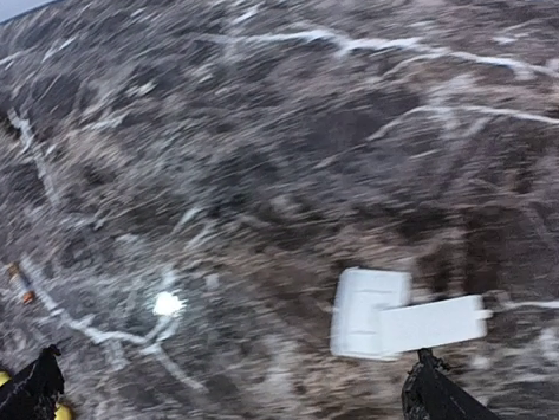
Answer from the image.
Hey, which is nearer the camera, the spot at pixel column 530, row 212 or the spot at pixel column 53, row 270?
the spot at pixel column 530, row 212
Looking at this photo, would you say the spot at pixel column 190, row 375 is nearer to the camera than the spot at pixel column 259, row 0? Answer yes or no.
yes
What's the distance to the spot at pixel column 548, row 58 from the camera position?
0.235 meters
